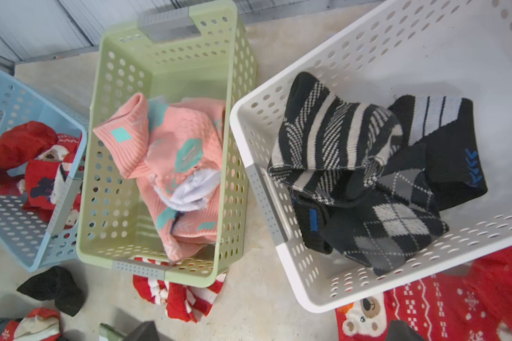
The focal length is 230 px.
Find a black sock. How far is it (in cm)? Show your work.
Location: (49, 285)
Edge pixels: (33, 276), (84, 299)
Size in the image = sqrt((84 - 33)**2 + (299 - 276)**2) = 56 px
Real size ~ 9.6 cm
Distance from the camera = focal length * real size / size in the image = 230 * 9.6 / 56 = 39.4 cm
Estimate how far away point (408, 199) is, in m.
0.231
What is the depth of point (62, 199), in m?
0.313
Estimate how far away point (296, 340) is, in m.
0.288
